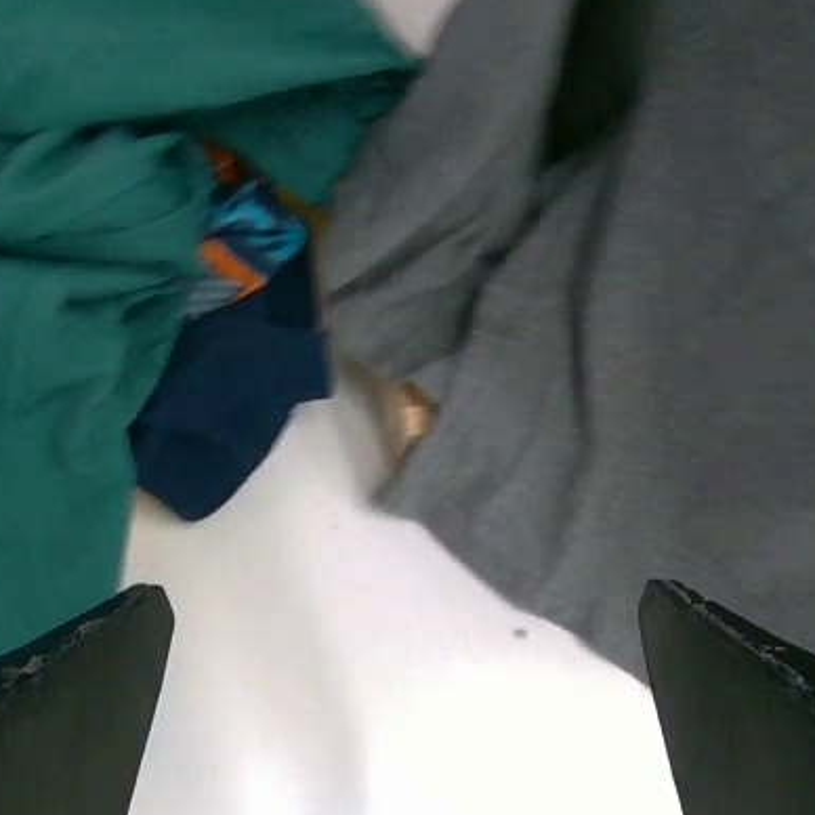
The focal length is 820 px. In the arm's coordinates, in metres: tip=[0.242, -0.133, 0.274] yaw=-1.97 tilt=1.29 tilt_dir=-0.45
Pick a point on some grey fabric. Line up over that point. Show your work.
Grey fabric: pixel (748, 349)
Spot straight below the gripper: (297, 749)
Gap right in the image: about 0.160 m
Gap up in the image: about 0.137 m
Image right, in the arm's axes = (cos(yaw), sin(yaw)) = (cos(-1.97), sin(-1.97)) = (-0.389, -0.921)
Image up, in the arm's axes = (-sin(yaw), cos(yaw)) = (0.921, -0.389)
Move = gap right * image right + gap up * image up = 0.160 * (-0.389, -0.921) + 0.137 * (0.921, -0.389) = (0.064, -0.201) m
Target = tip + move = (0.242, -0.133) + (0.064, -0.201) = (0.306, -0.334) m
Distance to move = sqrt(0.064^2 + (-0.201)^2) = 0.211 m
Lined up already (within 0.02 m)? 0.211 >= 0.02, so no
